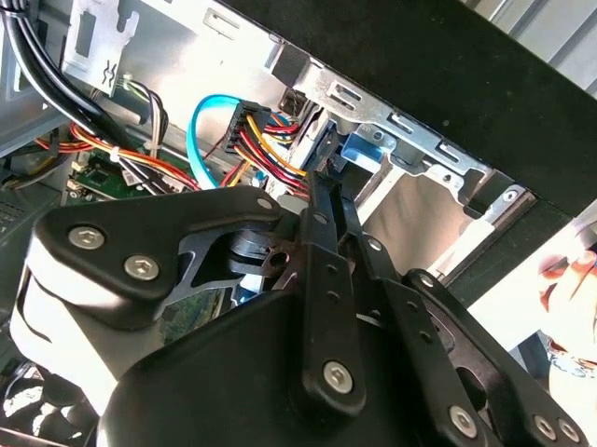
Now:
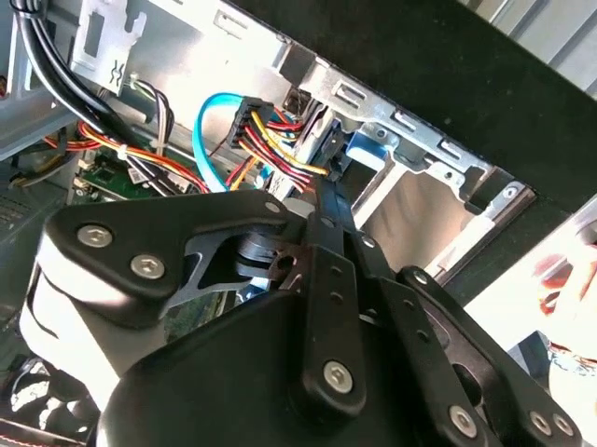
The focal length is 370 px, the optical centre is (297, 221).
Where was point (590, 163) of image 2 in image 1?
[592, 166]
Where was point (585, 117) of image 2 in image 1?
[587, 119]
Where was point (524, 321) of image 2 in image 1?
[526, 323]
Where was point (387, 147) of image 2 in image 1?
[384, 149]
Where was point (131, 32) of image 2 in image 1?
[123, 31]
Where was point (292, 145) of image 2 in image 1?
[288, 147]
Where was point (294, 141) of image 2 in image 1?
[289, 142]
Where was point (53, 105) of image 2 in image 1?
[44, 106]
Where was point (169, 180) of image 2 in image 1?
[163, 182]
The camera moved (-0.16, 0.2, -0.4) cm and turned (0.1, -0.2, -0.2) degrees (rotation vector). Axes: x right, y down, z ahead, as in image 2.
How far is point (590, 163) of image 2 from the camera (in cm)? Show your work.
Match in image 1: (592, 166)
Lens distortion: small
Without the rotation = (592, 166) rotated by (-0.1, 0.2, 0.2) degrees = (594, 168)
Shift in y = 168 - 163 = 5 px, too small to triangulate
Estimated depth: about 13.6 cm
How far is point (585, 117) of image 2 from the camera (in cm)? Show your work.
Match in image 1: (587, 119)
Lens distortion: small
Without the rotation = (587, 119) rotated by (-0.1, 0.2, 0.2) degrees = (589, 120)
Shift in x = 589 - 585 = 4 px, too small to triangulate
Estimated depth: about 12.7 cm
